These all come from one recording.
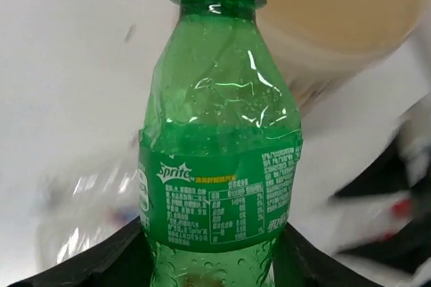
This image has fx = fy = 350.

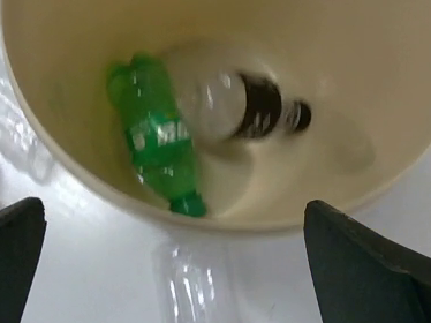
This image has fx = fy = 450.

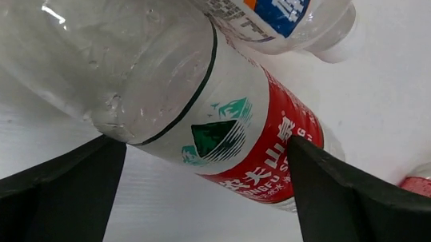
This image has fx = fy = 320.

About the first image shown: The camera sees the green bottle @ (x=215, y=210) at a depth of 10.7 centimetres.
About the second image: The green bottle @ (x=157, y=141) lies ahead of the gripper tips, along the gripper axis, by 16.0 centimetres.
